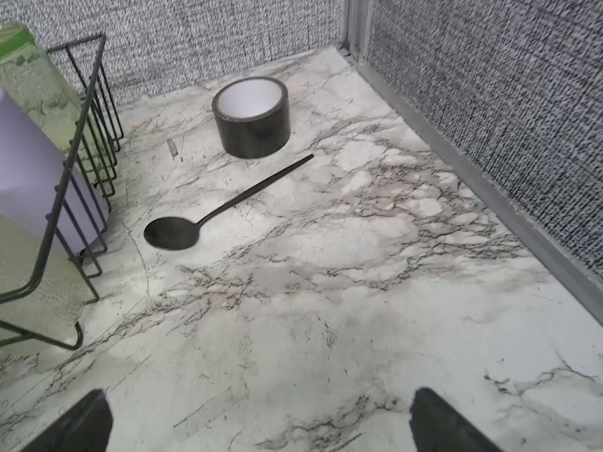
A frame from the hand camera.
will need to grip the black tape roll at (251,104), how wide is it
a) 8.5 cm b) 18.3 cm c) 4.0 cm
a
